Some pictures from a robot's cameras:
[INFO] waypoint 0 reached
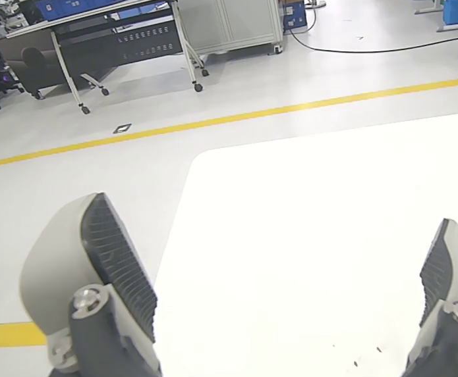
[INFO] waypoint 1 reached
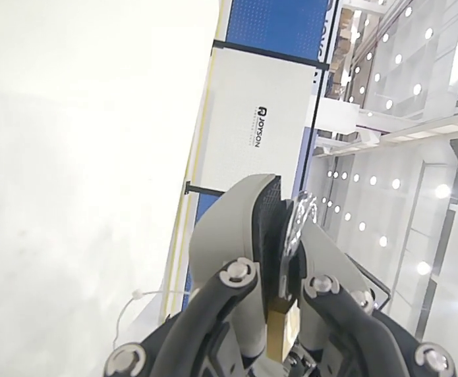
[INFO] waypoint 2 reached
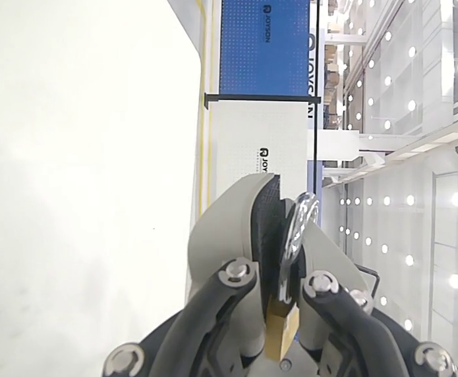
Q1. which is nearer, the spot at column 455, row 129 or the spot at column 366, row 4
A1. spot at column 455, row 129

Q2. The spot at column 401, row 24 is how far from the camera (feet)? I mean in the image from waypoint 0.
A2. 9.0

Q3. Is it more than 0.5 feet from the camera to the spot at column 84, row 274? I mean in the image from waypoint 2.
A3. Yep

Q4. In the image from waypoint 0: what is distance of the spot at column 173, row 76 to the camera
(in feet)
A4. 10.2

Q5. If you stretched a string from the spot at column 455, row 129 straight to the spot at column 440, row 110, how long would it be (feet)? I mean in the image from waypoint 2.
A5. 1.9

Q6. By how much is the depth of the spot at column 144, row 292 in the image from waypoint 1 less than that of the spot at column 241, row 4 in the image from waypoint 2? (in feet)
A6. 8.6

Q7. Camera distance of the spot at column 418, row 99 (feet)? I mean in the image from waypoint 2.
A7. 21.7

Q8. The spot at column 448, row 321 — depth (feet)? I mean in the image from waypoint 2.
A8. 21.0

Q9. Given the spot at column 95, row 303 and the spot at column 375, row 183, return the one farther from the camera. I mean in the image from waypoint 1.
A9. spot at column 375, row 183

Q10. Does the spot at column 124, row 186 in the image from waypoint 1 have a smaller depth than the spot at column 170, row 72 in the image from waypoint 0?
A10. Yep

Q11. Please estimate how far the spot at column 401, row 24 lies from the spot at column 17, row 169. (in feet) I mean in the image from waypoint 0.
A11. 11.2

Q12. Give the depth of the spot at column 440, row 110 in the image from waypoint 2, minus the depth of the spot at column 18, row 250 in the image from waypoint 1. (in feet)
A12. 18.4

